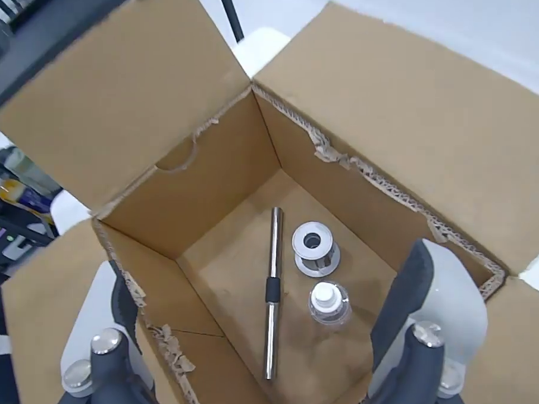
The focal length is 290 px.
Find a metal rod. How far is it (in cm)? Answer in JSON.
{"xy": [273, 282], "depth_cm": 36.5}
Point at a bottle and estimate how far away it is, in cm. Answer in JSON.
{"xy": [328, 304], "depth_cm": 29.3}
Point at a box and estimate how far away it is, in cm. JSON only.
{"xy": [368, 130], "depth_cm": 24.6}
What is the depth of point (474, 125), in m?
0.22
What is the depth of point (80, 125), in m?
0.27
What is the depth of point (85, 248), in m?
0.28
